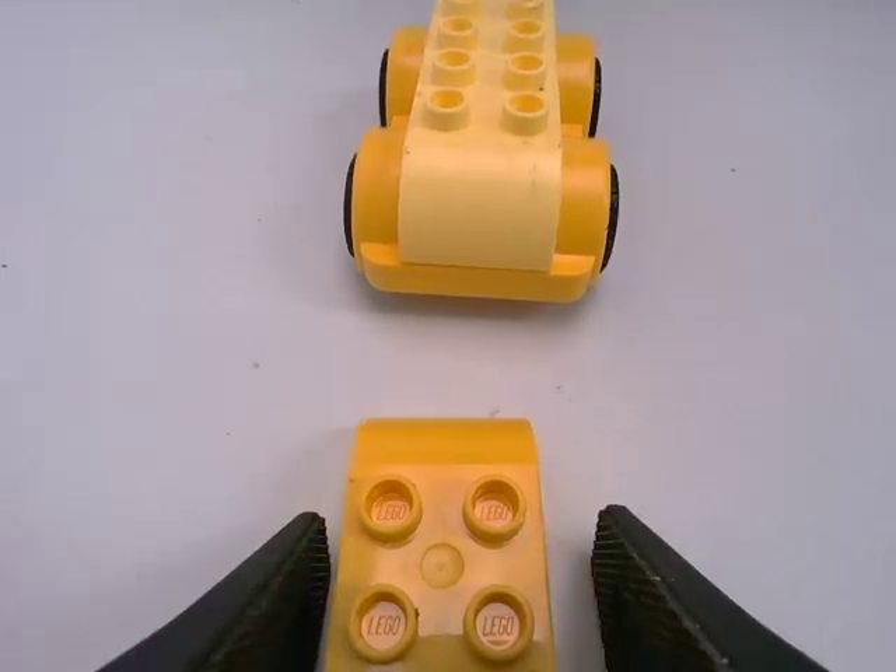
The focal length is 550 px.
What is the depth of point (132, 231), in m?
0.148
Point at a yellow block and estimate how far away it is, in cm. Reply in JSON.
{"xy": [440, 591], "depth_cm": 8.0}
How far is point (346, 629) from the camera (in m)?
0.077
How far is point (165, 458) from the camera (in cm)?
11.2
